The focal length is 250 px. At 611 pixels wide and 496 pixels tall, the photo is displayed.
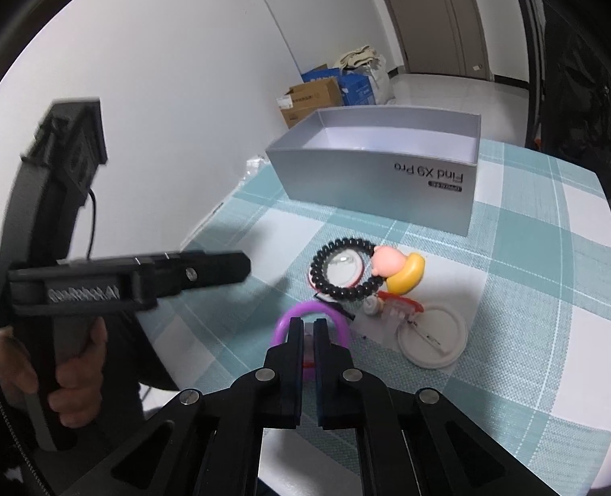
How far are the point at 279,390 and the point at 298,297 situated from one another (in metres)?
0.105

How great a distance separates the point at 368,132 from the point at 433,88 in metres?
1.835

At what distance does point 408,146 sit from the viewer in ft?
0.737

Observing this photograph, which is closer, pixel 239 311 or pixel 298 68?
pixel 239 311

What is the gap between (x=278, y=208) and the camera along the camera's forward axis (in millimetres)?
257

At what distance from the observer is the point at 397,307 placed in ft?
0.423

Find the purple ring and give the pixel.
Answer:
(302,310)

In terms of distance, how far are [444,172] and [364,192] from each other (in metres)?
0.070

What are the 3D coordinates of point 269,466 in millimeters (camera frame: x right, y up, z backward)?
(-21, -125, -100)

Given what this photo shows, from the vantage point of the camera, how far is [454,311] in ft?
0.409

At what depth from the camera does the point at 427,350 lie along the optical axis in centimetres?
11.8

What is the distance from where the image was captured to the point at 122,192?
0.707m

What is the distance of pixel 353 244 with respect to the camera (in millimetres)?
179

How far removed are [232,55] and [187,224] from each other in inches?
31.05

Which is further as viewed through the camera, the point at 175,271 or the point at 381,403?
the point at 175,271

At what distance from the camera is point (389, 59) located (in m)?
1.718

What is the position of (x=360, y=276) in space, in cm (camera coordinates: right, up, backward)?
(3.8, -1.9, -16.7)

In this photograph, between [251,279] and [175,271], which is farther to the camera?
[251,279]
